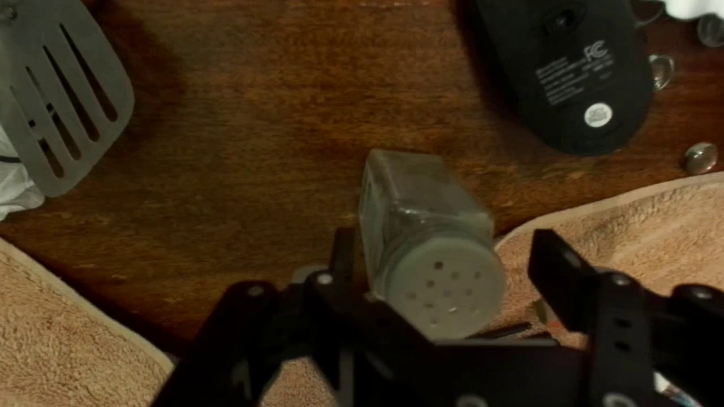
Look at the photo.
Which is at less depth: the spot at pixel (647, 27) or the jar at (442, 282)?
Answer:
jar at (442, 282)
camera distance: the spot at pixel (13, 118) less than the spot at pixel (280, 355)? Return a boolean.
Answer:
false
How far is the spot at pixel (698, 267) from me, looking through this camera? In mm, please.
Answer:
256
